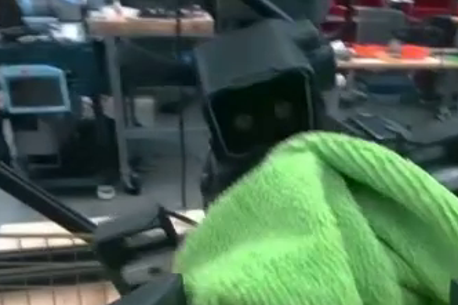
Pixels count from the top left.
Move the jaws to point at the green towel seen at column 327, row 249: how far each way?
Right 0.1 centimetres, up 1.2 centimetres.
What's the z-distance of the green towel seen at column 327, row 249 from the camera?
10.3 centimetres.
